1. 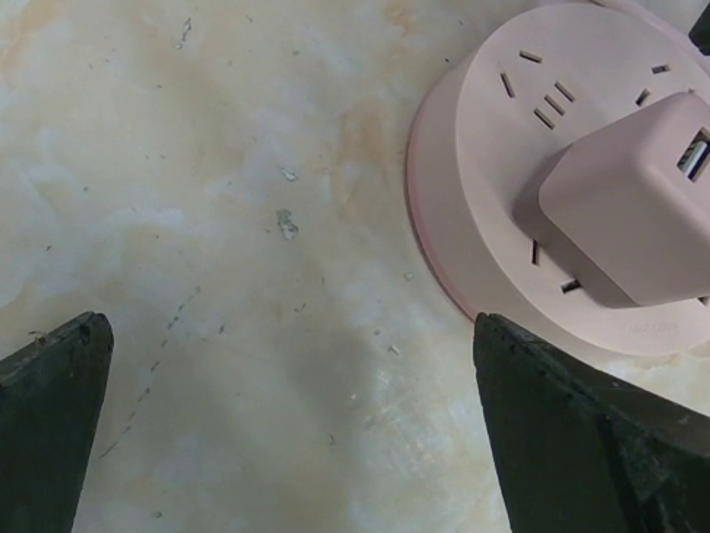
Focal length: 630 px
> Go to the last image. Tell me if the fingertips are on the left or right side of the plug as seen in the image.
left
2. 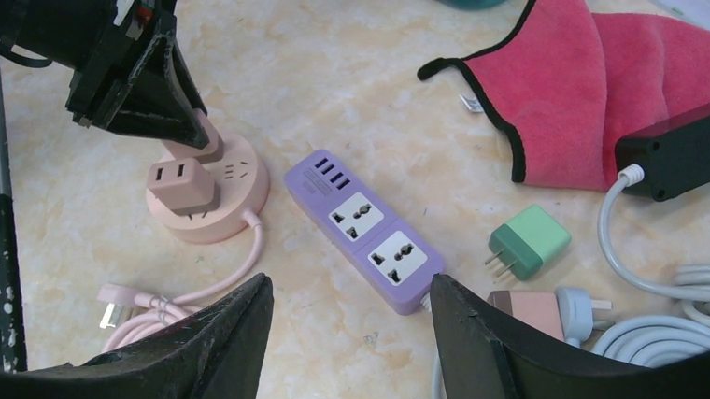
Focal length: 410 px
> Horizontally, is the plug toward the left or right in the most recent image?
right
